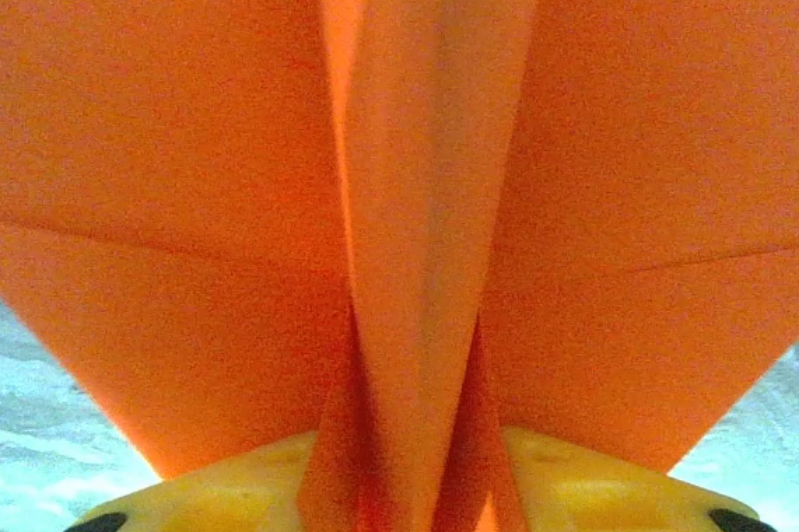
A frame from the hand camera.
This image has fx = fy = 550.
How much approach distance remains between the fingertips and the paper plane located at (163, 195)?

1.0 centimeters

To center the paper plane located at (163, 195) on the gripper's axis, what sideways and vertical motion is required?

3.9 centimeters left, 4.3 centimeters up

